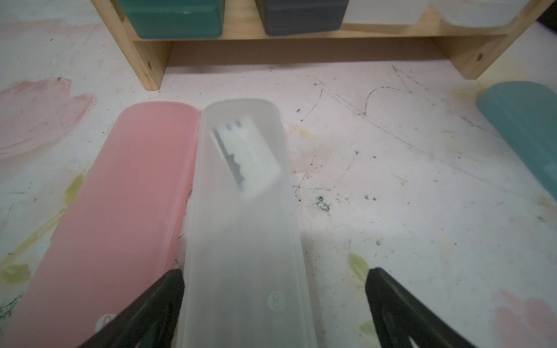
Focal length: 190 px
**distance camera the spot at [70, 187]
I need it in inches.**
6.4 inches

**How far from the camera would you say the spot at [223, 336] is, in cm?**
11.9 centimeters

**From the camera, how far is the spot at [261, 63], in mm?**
248 millimeters

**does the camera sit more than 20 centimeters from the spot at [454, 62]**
yes

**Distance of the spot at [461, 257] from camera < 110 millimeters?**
no

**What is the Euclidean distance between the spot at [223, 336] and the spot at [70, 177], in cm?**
17.6 centimeters

